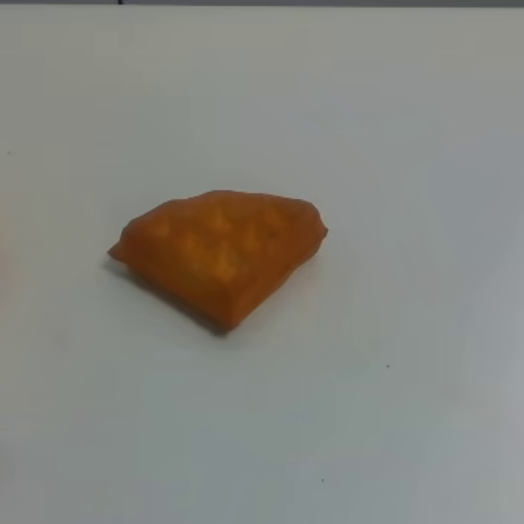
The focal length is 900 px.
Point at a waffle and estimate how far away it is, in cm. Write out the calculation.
Location: (223, 252)
Edges: (161, 296), (268, 195)
Size in the image = √((268 - 161)² + (296 - 195)²) = 147 px
Physical size ≈ 8.0 cm
Distance from the camera = focal length × physical size / size in the image = 900 × 8.0 / 147 = 49.0 cm
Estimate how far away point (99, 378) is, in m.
0.46
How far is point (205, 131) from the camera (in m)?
0.57
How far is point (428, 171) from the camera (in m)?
0.56
